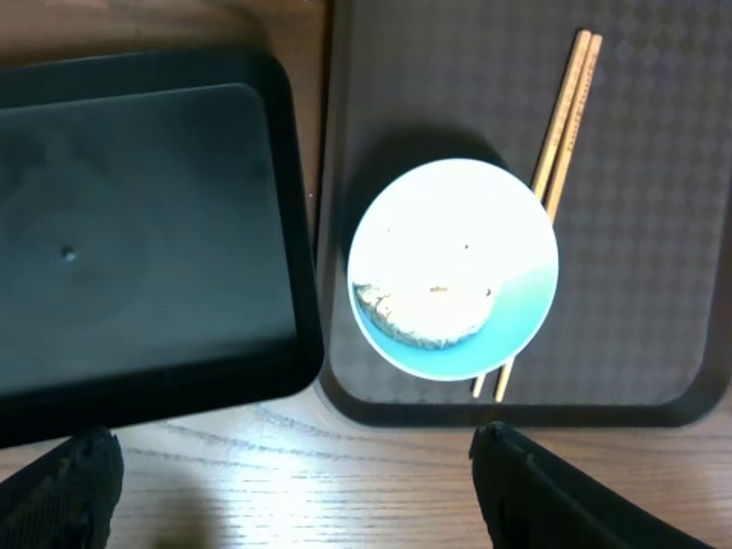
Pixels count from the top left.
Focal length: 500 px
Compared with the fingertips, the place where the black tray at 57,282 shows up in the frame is higher.
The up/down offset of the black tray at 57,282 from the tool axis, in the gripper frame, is 5.8 centimetres down.
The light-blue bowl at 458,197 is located 22.7 centimetres from the end effector's fingertips.
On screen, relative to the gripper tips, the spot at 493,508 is lower.
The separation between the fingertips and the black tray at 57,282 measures 23.8 centimetres.
